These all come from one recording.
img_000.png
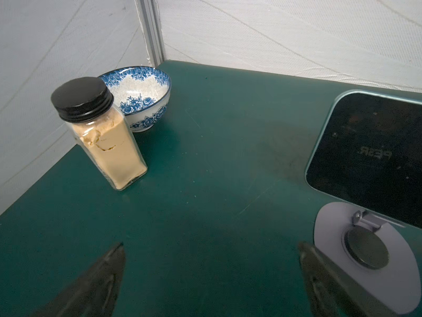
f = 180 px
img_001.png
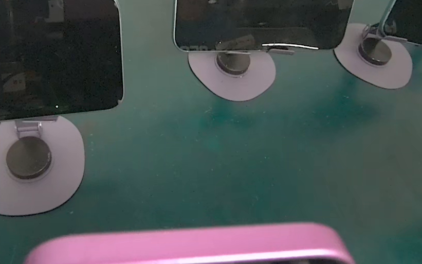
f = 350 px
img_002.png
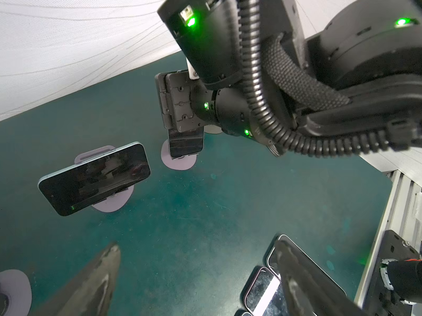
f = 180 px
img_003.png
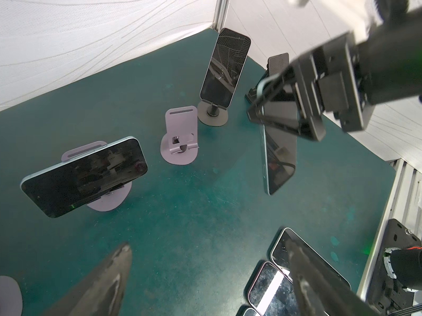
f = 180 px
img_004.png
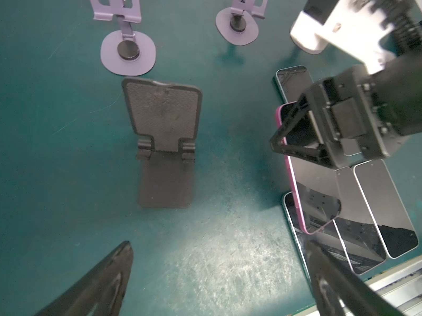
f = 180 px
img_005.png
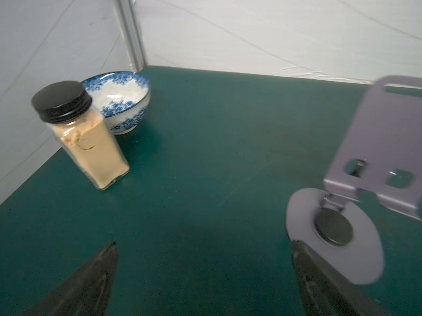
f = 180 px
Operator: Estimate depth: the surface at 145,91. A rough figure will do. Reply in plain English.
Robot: Looks like 27 cm.
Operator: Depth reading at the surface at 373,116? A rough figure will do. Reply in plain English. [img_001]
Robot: The surface at 373,116 sits about 36 cm away.
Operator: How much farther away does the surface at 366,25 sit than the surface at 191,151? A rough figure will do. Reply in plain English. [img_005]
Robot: Looks like 6 cm.
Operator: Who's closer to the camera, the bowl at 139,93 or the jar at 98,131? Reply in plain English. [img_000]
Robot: That's the jar.
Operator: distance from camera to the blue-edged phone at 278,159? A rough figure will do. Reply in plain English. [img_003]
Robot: Looks like 23 cm.
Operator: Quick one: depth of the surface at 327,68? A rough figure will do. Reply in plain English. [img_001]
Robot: It's 38 cm away.
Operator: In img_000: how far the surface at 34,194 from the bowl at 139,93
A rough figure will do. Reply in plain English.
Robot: 19 cm or so.
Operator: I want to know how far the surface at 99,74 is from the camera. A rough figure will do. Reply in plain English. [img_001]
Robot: Maybe 20 cm.
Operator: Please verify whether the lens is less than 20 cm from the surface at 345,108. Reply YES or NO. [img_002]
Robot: YES
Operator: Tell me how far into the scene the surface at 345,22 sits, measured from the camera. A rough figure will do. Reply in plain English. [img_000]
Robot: Somewhere near 30 cm.
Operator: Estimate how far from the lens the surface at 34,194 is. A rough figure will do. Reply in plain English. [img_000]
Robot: The depth is 21 cm.
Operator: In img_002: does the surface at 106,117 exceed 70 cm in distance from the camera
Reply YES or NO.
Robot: NO
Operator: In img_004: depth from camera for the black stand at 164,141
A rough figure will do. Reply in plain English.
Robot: Its depth is about 21 cm.
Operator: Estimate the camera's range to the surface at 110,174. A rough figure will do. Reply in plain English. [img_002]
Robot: Around 27 cm.
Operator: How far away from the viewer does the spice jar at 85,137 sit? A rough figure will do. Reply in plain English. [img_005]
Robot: Roughly 16 cm.
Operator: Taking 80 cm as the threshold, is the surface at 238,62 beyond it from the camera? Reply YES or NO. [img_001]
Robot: NO
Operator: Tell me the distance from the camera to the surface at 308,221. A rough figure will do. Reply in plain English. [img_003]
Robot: It's 38 cm away.
